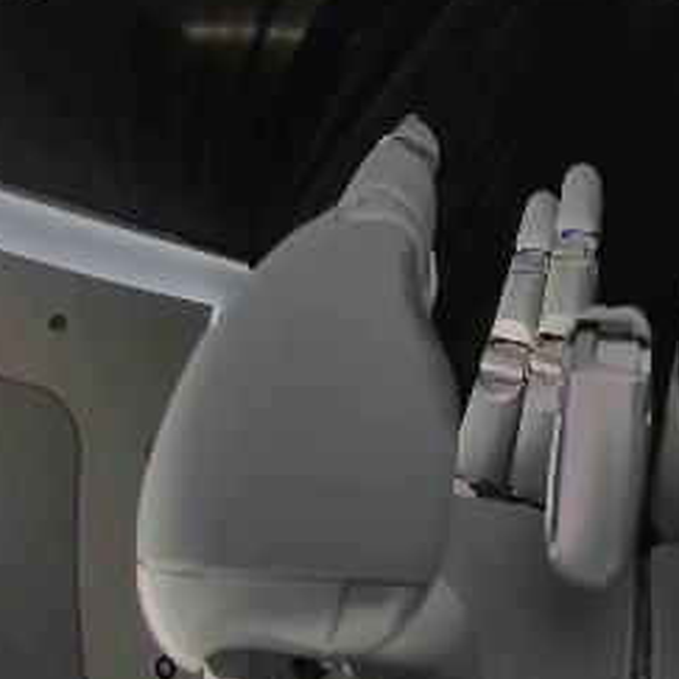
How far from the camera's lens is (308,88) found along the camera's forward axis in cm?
127.7

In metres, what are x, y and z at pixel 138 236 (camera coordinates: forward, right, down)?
(1.573, -0.921, -0.338)

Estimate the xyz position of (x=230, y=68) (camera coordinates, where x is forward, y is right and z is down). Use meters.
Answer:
(1.174, -0.421, -0.742)

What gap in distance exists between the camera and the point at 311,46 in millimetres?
1174

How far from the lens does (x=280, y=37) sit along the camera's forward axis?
1.135 meters

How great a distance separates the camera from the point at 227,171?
56.93 inches

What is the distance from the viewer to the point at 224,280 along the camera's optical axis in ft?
5.176

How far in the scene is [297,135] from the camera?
139.1 centimetres

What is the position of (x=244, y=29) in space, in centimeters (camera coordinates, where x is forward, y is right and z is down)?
(109.1, -36.6, -81.8)

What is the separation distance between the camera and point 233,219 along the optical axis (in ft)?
5.241

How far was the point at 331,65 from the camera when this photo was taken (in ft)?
4.003

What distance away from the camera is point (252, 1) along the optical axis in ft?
3.390

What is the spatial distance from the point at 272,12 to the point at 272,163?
491 mm
